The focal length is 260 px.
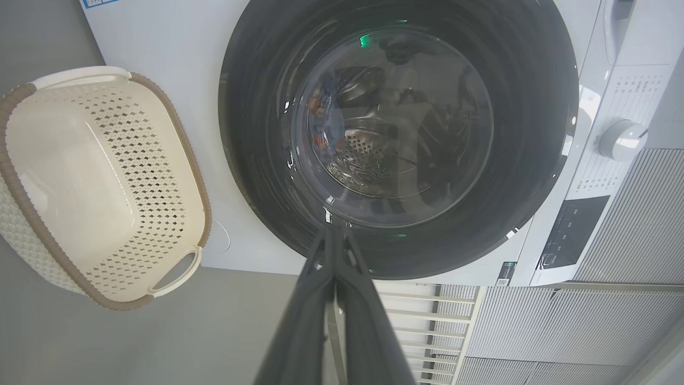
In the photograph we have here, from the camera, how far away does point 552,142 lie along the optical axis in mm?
298

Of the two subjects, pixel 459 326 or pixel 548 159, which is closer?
pixel 548 159

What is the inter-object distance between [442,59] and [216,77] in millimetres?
317

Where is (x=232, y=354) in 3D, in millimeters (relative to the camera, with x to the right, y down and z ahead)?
(-303, 467, 711)

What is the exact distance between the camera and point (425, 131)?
384 millimetres

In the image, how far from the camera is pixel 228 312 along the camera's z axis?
2.321 ft

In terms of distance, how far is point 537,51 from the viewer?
0.267 m

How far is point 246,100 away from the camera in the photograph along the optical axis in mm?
346

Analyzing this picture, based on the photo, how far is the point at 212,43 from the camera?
0.357 metres

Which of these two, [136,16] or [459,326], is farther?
[459,326]

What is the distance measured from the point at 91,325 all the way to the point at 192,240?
0.183 m

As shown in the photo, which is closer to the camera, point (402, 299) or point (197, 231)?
point (197, 231)

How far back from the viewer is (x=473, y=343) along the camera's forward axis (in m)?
1.546

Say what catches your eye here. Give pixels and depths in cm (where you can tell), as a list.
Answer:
- control panel knob [619, 140]: 31.5 cm
- ribbed wall [630, 240]

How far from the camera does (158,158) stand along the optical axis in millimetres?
429

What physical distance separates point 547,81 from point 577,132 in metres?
0.104

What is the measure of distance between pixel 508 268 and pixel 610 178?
0.673 ft

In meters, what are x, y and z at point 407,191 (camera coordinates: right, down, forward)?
(0.109, 0.009, 0.428)
